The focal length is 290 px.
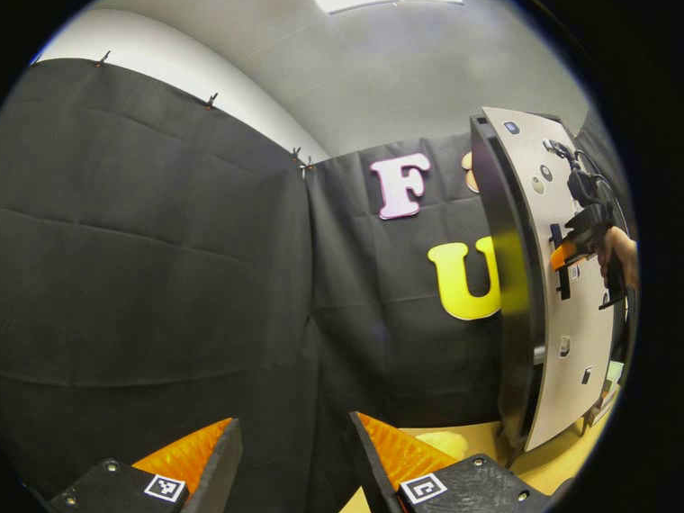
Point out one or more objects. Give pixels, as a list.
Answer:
- door (562, 312)
- pale round coaster (445, 444)

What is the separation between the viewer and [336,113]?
9.063 feet

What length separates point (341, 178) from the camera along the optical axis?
1.43 m

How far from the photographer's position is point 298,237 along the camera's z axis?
4.614 feet

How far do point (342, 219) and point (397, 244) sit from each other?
316 millimetres

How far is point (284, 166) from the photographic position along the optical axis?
150.2 centimetres

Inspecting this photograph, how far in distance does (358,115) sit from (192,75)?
1.78 metres

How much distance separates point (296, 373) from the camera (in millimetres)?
1145

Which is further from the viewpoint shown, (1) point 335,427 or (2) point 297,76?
(2) point 297,76

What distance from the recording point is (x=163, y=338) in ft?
2.42

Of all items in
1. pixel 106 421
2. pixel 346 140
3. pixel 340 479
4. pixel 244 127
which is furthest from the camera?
pixel 346 140

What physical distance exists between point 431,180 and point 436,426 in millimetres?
1141

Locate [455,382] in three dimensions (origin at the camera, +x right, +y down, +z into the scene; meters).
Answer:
(0.434, 0.498, 0.887)

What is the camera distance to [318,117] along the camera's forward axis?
282.3 cm

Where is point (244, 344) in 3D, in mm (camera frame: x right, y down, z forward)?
(-362, 375, 985)

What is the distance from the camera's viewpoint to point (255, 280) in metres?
1.11

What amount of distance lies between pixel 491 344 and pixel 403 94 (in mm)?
2668

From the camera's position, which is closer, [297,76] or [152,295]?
[152,295]
